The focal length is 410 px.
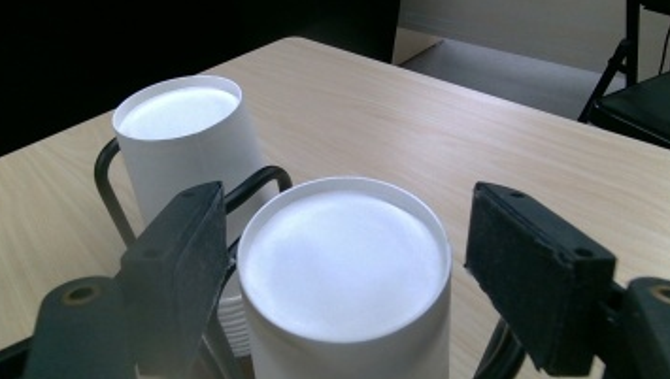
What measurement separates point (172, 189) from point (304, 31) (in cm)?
102.9

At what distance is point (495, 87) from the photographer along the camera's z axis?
1.756 metres

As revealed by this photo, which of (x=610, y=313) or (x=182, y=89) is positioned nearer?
(x=610, y=313)

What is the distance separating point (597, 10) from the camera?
126.4cm

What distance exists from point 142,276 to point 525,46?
1620 millimetres

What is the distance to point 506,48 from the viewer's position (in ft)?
4.880

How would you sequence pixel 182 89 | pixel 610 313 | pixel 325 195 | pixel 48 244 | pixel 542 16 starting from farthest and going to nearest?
pixel 542 16 > pixel 48 244 > pixel 182 89 > pixel 325 195 > pixel 610 313

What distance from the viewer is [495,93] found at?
5.604ft

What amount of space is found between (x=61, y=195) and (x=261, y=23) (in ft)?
2.444

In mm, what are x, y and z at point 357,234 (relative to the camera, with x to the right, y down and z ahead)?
(6, 12, 112)

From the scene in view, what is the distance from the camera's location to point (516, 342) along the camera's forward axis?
0.278 feet

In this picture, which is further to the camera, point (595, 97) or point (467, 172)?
point (595, 97)

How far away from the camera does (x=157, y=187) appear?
0.515 ft

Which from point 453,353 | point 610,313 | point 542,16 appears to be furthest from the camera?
point 542,16

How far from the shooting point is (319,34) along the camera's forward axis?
1.137 metres

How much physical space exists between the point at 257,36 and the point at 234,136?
914 millimetres

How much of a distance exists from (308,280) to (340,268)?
0.011 m

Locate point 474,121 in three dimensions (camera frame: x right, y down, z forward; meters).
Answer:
(0.141, -0.069, 0.422)

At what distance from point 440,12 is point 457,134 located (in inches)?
52.93

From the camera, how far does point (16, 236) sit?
0.327 metres

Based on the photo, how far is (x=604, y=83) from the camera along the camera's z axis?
925mm

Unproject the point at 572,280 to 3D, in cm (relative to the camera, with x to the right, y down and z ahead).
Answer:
(3.8, 1.4, 6.8)

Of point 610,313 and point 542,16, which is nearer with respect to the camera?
point 610,313
